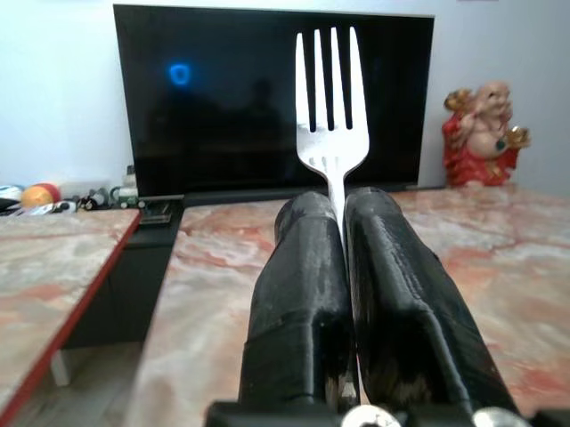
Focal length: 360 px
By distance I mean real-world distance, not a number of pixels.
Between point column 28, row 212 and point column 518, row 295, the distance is 125.9 cm.
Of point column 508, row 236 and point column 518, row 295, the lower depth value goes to point column 518, row 295.
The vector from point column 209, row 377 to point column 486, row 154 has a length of 128.0 cm.
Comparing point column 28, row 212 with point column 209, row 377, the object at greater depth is point column 28, row 212.
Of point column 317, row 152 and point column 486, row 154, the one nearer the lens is point column 317, row 152.
